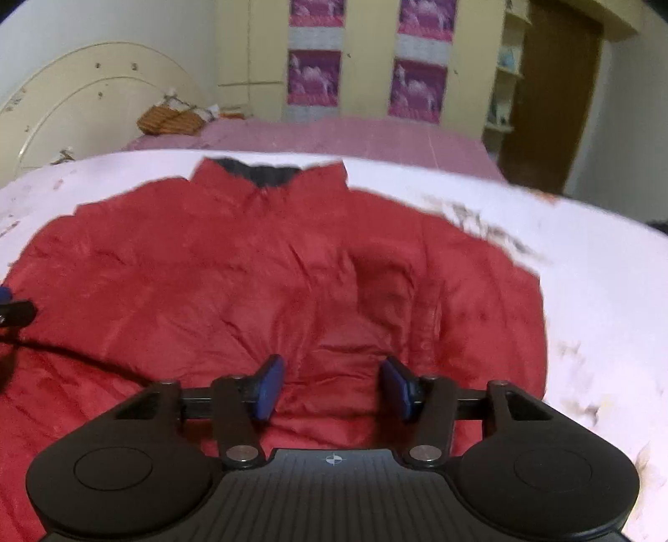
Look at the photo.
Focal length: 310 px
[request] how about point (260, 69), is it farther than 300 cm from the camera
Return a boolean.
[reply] false
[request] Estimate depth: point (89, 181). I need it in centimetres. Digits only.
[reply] 37.9
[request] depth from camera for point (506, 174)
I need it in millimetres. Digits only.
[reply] 2536
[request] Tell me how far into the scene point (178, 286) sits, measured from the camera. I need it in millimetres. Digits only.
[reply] 165
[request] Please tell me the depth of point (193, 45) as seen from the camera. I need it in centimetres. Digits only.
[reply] 145.9
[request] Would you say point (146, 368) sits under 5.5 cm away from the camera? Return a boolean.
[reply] false
